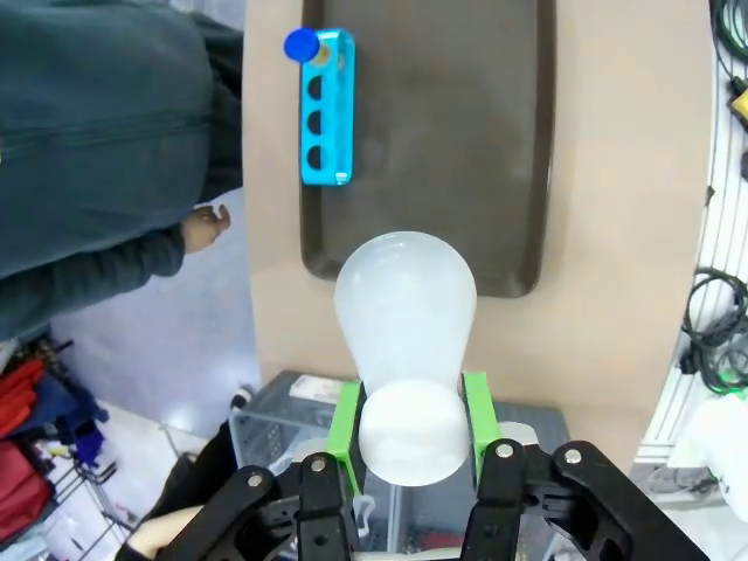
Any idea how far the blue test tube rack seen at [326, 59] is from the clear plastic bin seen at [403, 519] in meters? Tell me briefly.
approx 0.613 m

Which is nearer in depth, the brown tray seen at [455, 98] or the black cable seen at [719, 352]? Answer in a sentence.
The nearer one is the brown tray.

